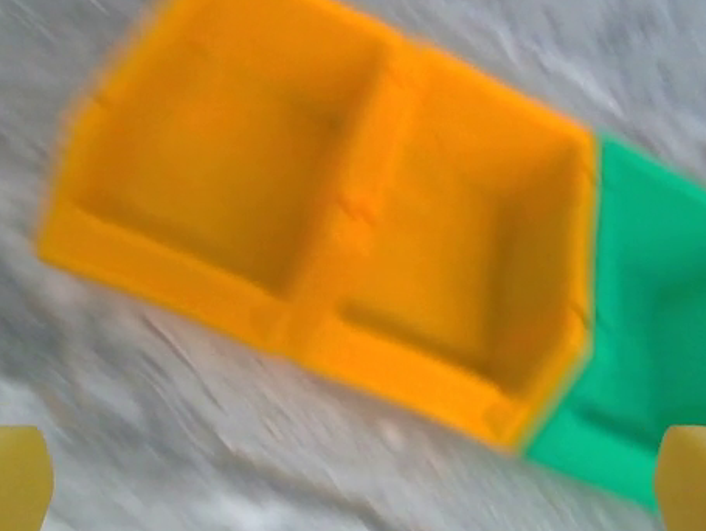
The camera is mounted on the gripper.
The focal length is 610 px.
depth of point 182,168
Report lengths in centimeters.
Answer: Approx. 33.0 centimetres.
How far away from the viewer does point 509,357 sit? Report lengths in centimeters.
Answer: Approx. 32.2 centimetres.
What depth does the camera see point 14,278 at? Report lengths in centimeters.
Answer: Approx. 28.0 centimetres.
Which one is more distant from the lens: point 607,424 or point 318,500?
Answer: Point 607,424.
